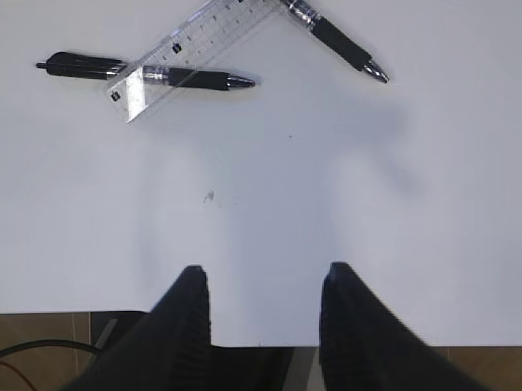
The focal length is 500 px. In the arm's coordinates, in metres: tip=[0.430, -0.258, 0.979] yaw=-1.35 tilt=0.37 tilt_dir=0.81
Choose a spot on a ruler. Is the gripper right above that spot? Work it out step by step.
Ruler: pixel (221, 23)
Going straight down, the gripper lands at: (321, 180)
Error right in the picture ≈ -0.062 m
Error up in the picture ≈ 0.096 m
Picture right, in the arm's axes = (cos(yaw), sin(yaw)) = (cos(-1.35), sin(-1.35)) = (0.219, -0.976)
Picture up, in the arm's axes = (-sin(yaw), cos(yaw)) = (0.976, 0.219)
Move = error right · picture right + error up · picture up = -0.062 · (0.219, -0.976) + 0.096 · (0.976, 0.219) = (0.080, 0.082) m
Target = tip + move = (0.430, -0.258) + (0.080, 0.082) = (0.510, -0.176) m
Distance to move = √(0.080² + 0.082²) = 0.115 m
Lined up (within 0.02 m)? 0.115 ≥ 0.02, so no
